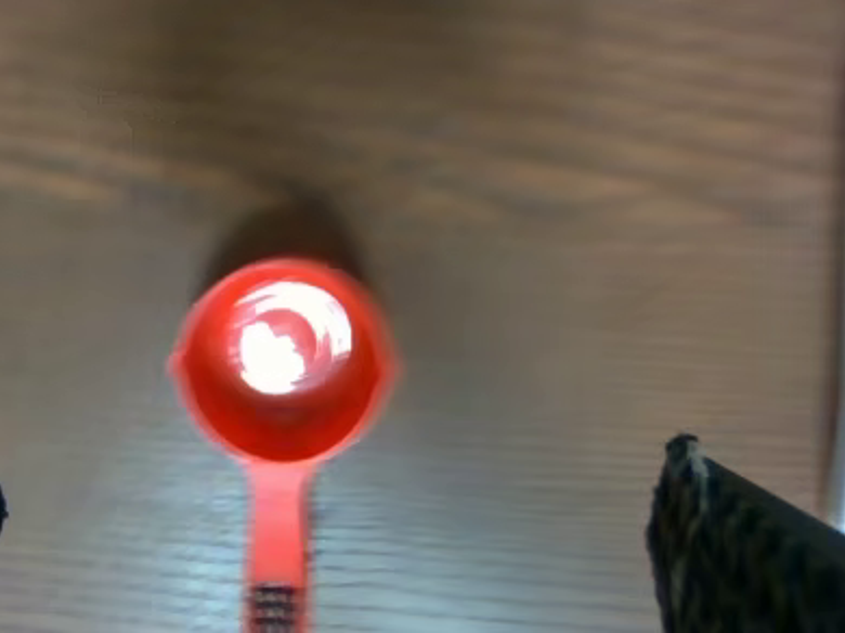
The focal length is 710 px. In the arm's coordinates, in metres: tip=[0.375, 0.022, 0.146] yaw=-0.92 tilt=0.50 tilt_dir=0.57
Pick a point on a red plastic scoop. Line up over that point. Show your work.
Red plastic scoop: at (284, 369)
Going straight down, the gripper lands at: (308, 365)
Offset right in the image ≈ -0.008 m
Offset up in the image ≈ -0.002 m
Image right, in the arm's axes = (cos(yaw), sin(yaw)) = (cos(-0.92), sin(-0.92)) = (0.606, -0.796)
Image up, in the arm's axes = (-sin(yaw), cos(yaw)) = (0.796, 0.606)
Move = offset right * image right + offset up * image up = -0.008 * (0.606, -0.796) + (-0.002) * (0.796, 0.606) = (-0.006, 0.005) m
New position = tip + move = (0.375, 0.022) + (-0.006, 0.005) = (0.369, 0.027) m
Distance to move = sqrt((-0.006)^2 + 0.005^2) = 0.008 m
Already lined up (within 0.02 m)? 0.008 < 0.02, so yes
